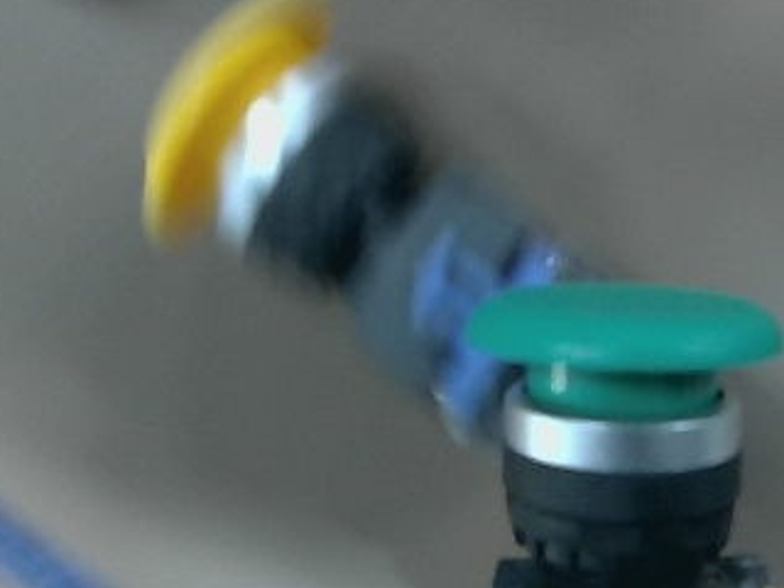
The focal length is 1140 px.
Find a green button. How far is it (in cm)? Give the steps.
Position in the image: (613, 351)
Endpoints: (486, 351), (777, 351)
Span in the image = 777 - 486 = 291 px
Physical span ≈ 3.5 cm
Depth = focal length × physical span / span in the image = 1140 × 3.5 / 291 = 13.7 cm
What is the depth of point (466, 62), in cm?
23.3
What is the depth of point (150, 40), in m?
0.226
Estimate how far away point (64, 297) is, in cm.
23.0
